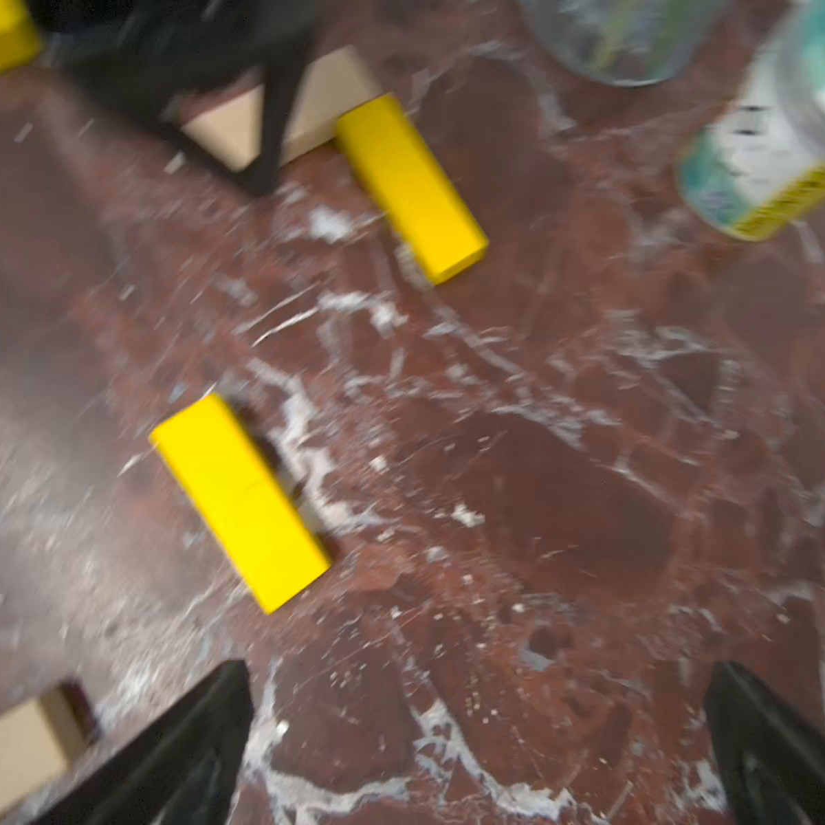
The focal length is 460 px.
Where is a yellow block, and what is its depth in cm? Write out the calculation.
Pixel: (204, 445)
Edge pixels: (181, 410), (300, 590)
Apparent size = √((300 − 181)² + (590 − 410)²) = 216 px
Physical size ≈ 9.0 cm
Distance = focal length × physical size ÷ apparent size = 460 × 9.0 ÷ 216 = 19.2 cm
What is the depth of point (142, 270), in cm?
22.1
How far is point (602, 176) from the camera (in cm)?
28.2
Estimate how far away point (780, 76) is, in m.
0.220
